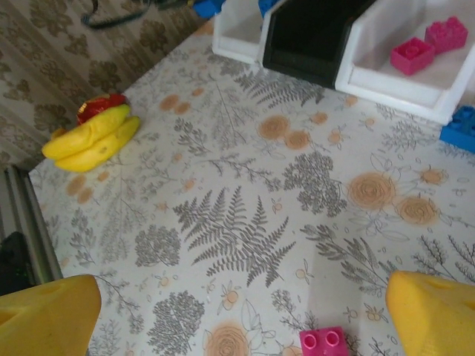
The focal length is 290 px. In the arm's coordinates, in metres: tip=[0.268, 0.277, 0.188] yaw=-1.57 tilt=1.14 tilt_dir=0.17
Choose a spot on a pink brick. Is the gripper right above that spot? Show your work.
Pink brick: pixel (324, 343)
Spot straight below the gripper: (317, 349)
Gap right in the picture ≈ 0.005 m
Gap up in the picture ≈ 0.003 m
Picture right, in the arm's axes = (cos(yaw), sin(yaw)) = (cos(-1.57), sin(-1.57)) = (0.001, -1.000)
Picture up, in the arm's axes = (-sin(yaw), cos(yaw)) = (1.000, 0.001)
Move = gap right · picture right + gap up · picture up = 0.005 · (0.001, -1.000) + 0.003 · (1.000, 0.001) = (0.003, -0.005) m
New position = tip + move = (0.268, 0.277) + (0.003, -0.005) = (0.271, 0.272) m
Length of the move = √(0.003² + (-0.005)²) = 0.006 m
Lined up (within 0.02 m)? 0.006 < 0.02, so yes
